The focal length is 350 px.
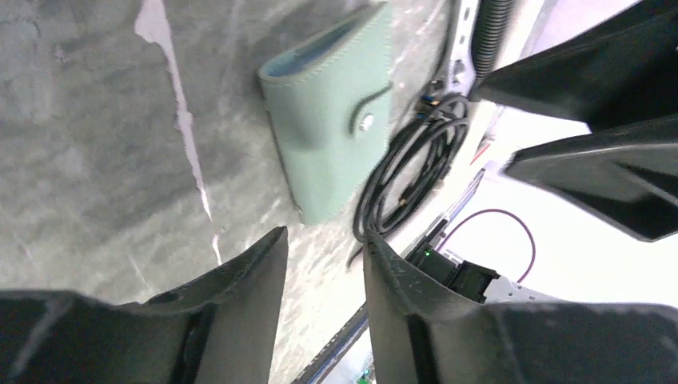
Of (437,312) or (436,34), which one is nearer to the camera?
(437,312)

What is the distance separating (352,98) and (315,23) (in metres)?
0.04

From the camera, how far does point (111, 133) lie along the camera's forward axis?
0.350 ft

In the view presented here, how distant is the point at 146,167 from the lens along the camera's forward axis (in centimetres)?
12.2

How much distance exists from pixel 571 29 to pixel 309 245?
0.57 m

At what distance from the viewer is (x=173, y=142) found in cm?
12.6

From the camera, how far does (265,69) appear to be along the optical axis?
0.14 metres

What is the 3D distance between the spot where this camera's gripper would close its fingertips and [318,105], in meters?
0.06

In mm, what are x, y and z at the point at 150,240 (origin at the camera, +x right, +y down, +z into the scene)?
(-76, 19, 140)

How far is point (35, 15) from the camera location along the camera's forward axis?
0.264 feet

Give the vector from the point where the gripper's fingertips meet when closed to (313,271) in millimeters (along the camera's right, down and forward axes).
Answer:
(-15, 48, 143)

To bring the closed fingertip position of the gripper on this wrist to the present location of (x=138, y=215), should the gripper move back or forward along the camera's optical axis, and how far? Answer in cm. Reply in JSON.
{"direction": "back", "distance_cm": 2.0}

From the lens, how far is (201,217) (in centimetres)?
15.6

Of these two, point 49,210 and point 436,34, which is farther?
point 436,34

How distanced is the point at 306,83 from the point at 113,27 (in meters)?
0.06

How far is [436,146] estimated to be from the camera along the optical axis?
36.5 centimetres

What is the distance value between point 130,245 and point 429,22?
22.0 centimetres

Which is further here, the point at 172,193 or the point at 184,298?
the point at 172,193

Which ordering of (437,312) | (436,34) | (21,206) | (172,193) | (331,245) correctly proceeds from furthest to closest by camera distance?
(331,245) → (436,34) → (172,193) → (21,206) → (437,312)

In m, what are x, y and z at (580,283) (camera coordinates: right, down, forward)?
(0.536, 0.198, 0.755)

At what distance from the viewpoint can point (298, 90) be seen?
0.443 ft

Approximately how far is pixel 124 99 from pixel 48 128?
2.1 centimetres

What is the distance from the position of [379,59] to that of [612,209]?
0.13m

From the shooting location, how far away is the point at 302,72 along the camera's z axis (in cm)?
13.4

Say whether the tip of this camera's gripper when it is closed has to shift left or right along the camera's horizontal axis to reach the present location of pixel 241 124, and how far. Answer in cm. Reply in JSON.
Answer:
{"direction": "left", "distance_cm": 3.5}

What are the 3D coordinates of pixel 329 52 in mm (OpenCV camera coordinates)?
(-4, -57, 137)

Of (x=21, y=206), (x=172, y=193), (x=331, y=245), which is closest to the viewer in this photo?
(x=21, y=206)
